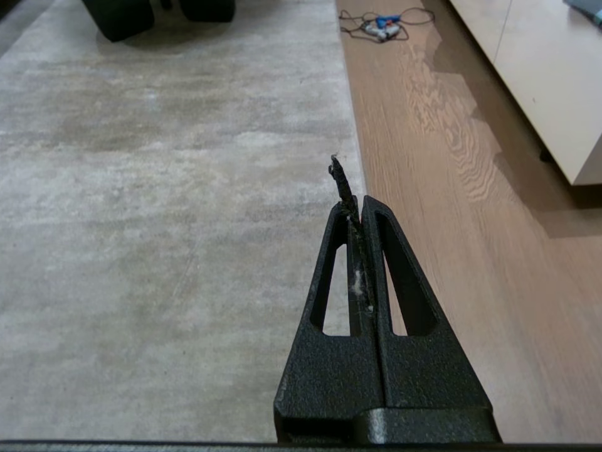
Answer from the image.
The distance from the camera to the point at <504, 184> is 1.08 m.
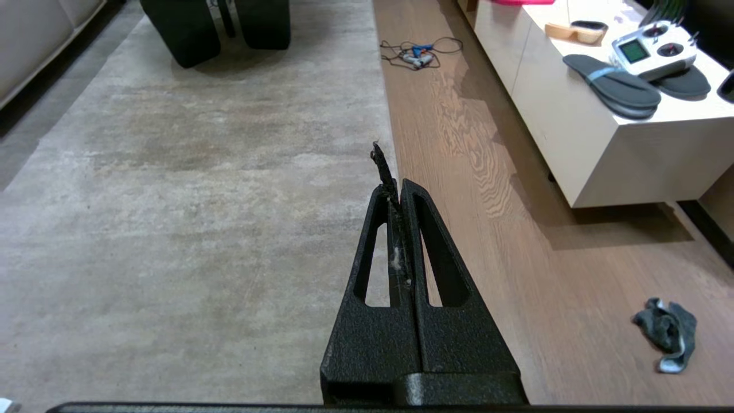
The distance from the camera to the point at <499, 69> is 1.49 m.
